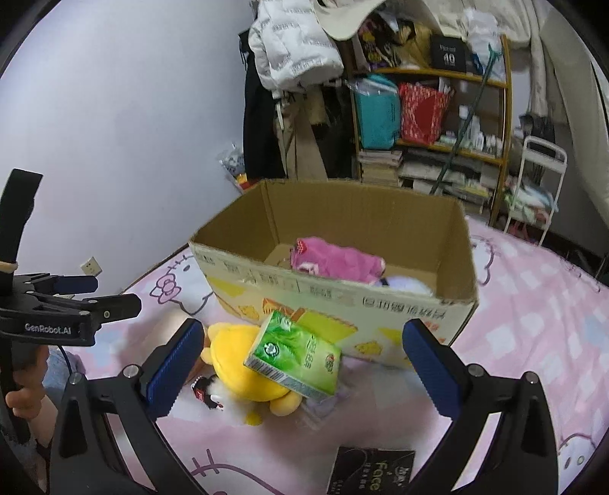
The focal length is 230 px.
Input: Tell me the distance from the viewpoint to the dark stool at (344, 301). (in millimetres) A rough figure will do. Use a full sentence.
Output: This image doesn't seem to have a dark stool in it.
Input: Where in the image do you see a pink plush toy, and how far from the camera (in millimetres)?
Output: (334, 259), 254 mm
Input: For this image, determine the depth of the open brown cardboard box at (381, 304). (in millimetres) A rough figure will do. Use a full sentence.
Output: From where the picture was taken, the open brown cardboard box at (381, 304) is about 139 mm away.
